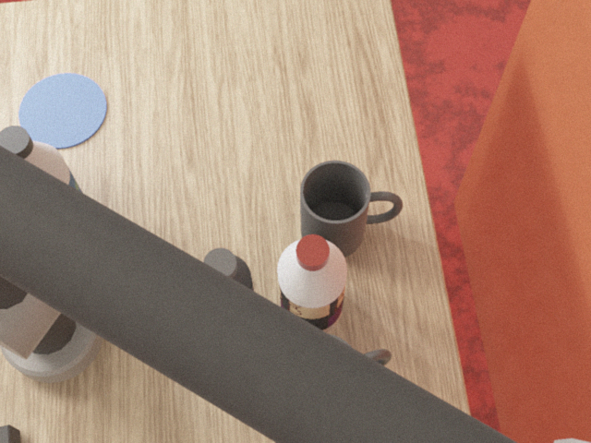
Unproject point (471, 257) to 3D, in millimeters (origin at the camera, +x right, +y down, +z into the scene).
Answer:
(359, 74, 1648)

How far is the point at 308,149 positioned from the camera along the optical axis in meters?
0.932

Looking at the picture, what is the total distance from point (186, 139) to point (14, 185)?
0.544 m

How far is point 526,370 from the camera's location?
4.422 feet

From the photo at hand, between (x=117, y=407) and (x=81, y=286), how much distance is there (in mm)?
460

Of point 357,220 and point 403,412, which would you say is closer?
point 403,412

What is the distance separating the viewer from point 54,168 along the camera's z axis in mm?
761

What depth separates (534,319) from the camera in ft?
4.204

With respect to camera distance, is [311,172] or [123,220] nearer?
[123,220]

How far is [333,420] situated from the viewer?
0.367 meters

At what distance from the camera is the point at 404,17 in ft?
6.431

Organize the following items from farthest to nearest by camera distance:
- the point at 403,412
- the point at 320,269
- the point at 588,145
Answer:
the point at 588,145 → the point at 320,269 → the point at 403,412

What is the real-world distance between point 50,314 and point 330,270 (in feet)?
0.829

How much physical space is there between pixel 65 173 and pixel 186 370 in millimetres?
445

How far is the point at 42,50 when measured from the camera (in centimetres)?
99.4

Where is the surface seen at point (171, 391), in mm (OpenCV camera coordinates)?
(-126, 173, 819)

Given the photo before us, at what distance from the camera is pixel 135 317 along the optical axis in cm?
38.3
